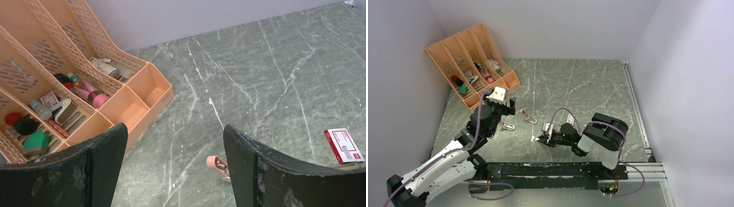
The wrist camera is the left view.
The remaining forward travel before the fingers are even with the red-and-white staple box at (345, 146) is 9 cm.
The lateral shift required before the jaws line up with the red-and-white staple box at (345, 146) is 32 cm to the right.
